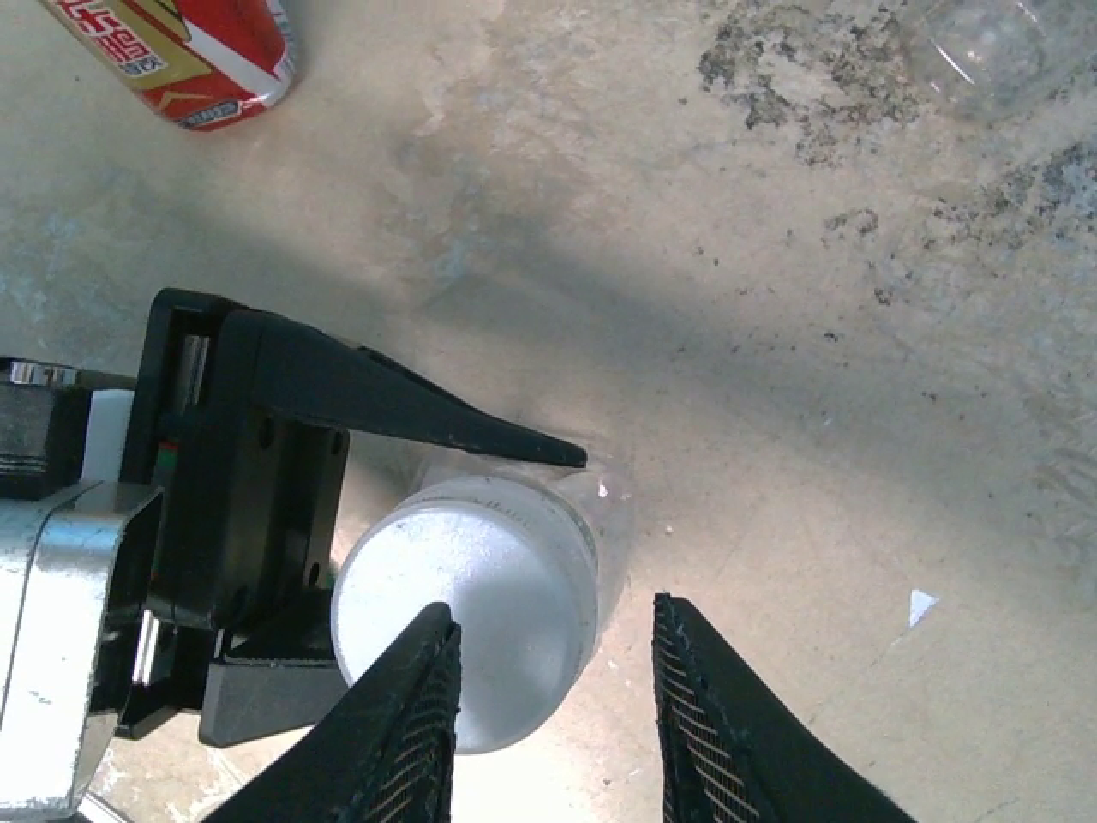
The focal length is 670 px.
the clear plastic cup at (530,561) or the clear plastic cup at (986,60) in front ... The clear plastic cup at (530,561)
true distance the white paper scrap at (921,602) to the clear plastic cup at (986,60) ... 0.220 m
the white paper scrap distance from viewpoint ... 0.252 m
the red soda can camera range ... 0.247 m
